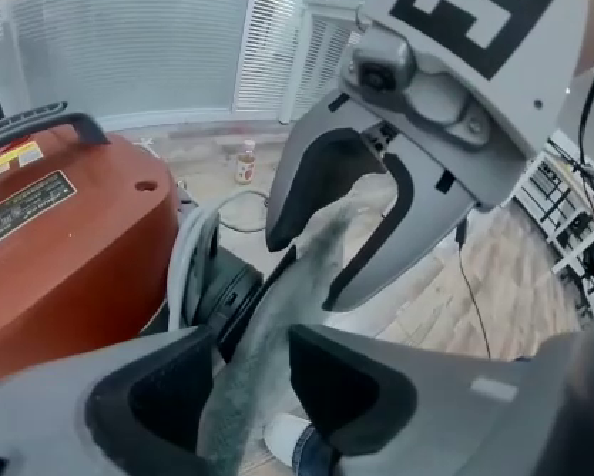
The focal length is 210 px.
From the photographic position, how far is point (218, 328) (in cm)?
11.7

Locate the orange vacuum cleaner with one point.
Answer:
(37, 247)

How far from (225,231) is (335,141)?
586mm

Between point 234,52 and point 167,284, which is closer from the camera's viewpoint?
point 167,284

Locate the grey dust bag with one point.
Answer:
(301, 274)

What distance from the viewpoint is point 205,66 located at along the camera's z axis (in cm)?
82.3

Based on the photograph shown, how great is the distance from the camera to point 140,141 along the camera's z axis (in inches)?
30.35

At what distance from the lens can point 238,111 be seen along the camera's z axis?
3.745 feet

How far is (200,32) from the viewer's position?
0.673m

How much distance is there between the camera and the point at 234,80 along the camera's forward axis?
3.203 ft

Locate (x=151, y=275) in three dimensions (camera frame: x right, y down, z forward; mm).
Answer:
(-78, 22, 100)

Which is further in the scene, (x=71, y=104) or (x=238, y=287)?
(x=71, y=104)

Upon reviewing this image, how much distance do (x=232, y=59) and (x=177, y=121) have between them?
1.508 ft

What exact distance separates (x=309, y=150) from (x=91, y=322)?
0.149 metres

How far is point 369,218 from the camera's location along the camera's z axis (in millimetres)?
960

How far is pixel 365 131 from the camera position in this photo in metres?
0.108

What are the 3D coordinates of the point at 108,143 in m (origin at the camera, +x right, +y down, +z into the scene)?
(-0.136, -0.070, 0.111)

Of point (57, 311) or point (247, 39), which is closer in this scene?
point (57, 311)

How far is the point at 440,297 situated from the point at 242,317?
923 mm
